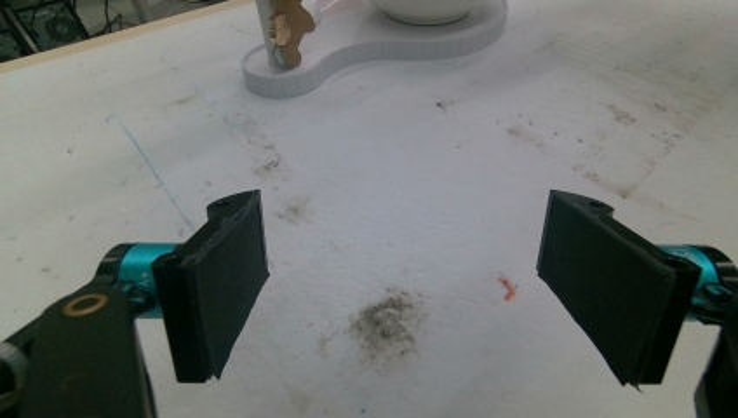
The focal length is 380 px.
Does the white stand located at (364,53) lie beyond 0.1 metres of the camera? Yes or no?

Yes.

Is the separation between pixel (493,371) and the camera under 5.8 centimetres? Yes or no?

No.

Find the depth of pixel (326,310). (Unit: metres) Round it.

0.16 metres.

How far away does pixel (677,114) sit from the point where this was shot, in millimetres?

248 millimetres.

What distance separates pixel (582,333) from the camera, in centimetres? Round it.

15 centimetres.

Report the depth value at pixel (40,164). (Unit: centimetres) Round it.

22 centimetres.

